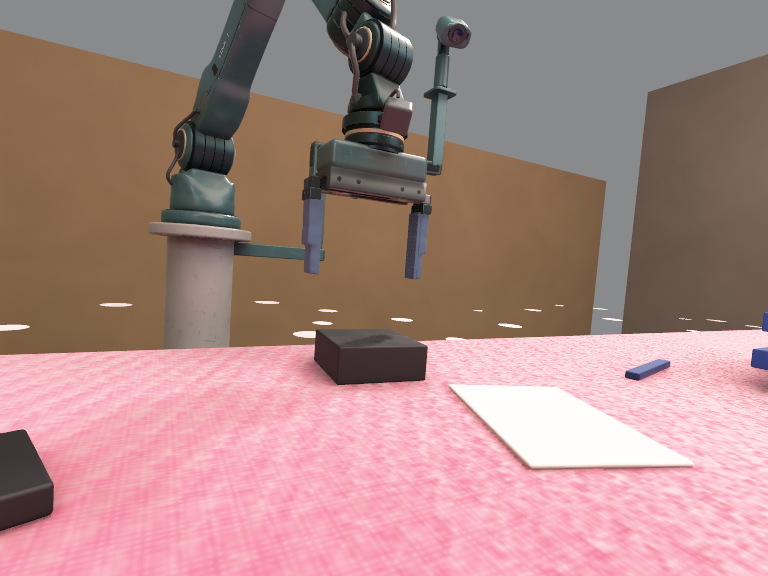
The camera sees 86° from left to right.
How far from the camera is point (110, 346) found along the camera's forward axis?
4.798 feet

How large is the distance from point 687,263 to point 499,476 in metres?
2.455

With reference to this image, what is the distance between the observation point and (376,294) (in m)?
1.947

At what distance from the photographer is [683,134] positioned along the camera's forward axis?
2.178 metres

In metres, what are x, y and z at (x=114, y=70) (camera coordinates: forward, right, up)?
(1.396, -0.915, 0.738)

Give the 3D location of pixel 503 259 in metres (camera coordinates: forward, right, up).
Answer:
(2.306, 0.670, 0.160)

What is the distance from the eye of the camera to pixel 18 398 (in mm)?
285

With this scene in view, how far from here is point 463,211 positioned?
84.42 inches

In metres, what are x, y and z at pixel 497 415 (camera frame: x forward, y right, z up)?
(0.309, 0.085, -0.096)

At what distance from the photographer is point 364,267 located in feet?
6.249

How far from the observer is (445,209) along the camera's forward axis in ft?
6.856

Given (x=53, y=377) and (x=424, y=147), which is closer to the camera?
(x=53, y=377)

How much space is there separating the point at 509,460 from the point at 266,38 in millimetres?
680

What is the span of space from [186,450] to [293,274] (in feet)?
5.094

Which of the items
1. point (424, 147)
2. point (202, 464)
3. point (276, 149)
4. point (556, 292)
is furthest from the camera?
point (556, 292)

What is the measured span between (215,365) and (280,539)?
269 millimetres

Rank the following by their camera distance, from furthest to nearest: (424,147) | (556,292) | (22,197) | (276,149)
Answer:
(556,292) → (424,147) → (276,149) → (22,197)

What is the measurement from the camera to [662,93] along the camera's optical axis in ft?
7.473

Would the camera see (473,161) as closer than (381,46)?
No

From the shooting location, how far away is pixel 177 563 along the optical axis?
0.483 feet

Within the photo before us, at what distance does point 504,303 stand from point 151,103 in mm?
1899

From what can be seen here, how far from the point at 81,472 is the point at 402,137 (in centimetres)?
37.2

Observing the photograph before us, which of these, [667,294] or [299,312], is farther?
[667,294]
